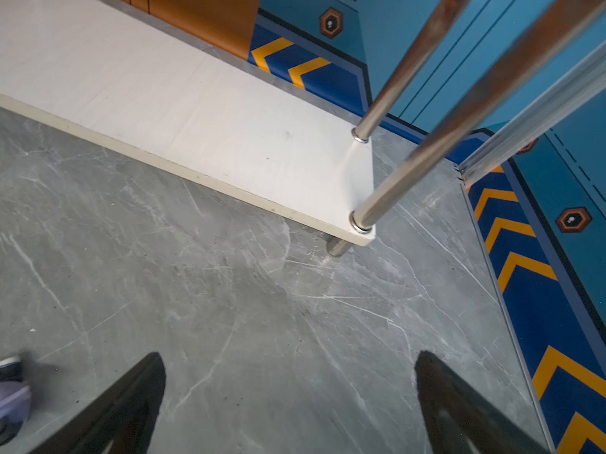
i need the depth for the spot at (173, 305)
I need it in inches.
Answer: Somewhere near 9.6 in.
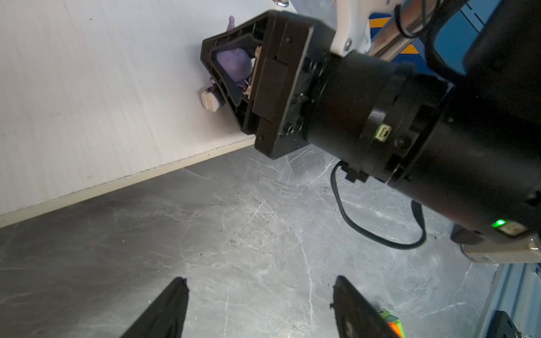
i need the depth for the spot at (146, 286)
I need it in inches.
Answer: Somewhere near 6.9 in.
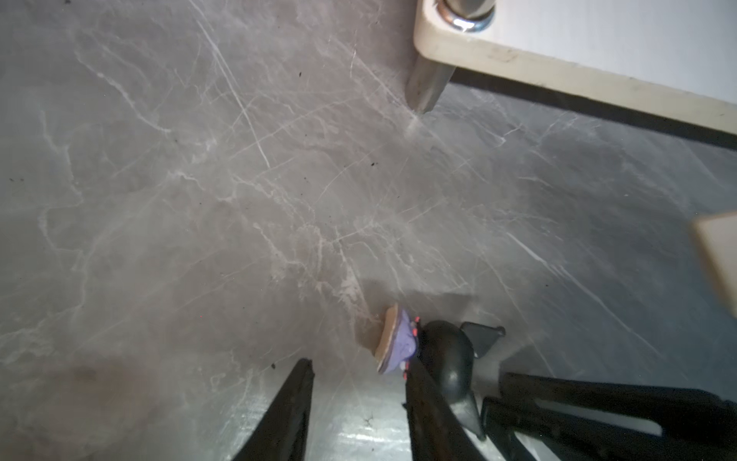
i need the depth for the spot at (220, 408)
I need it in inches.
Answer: Somewhere near 5.3 in.
